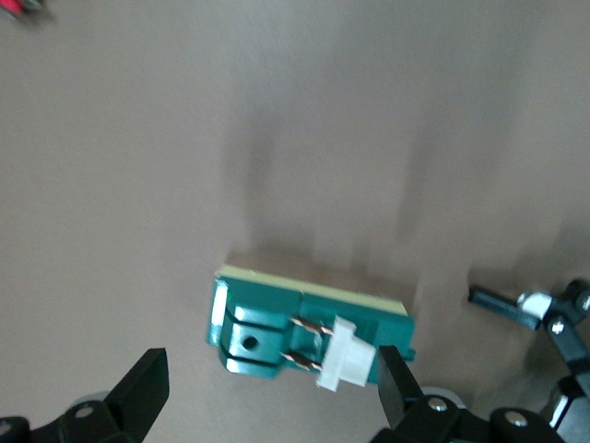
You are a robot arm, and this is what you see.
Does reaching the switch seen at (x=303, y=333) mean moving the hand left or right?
right
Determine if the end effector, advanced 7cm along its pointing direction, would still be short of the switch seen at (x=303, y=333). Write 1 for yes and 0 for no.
0
